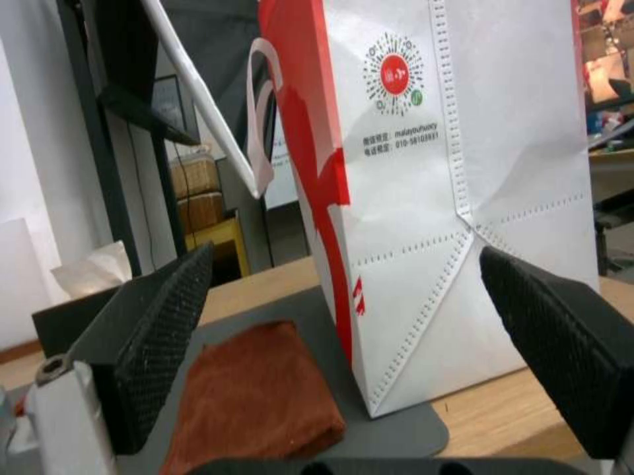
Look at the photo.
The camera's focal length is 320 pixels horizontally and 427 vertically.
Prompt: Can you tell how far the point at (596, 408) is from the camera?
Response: 7.5 cm

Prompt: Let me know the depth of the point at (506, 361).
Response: 24.4 cm

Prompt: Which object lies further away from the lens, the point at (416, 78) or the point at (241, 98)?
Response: the point at (241, 98)

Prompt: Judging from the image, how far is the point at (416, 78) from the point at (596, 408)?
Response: 19.3 cm

